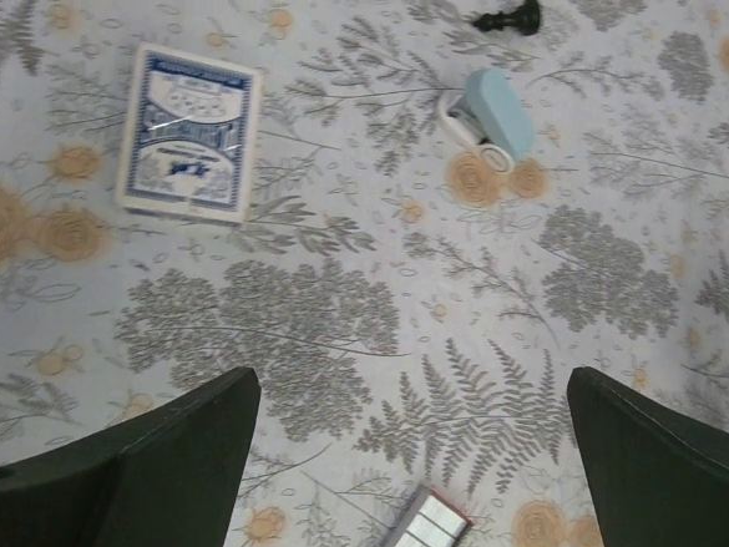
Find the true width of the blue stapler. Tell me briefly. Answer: Something like 4.9 cm.
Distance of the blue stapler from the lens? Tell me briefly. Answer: Roughly 32.7 cm from the viewpoint.
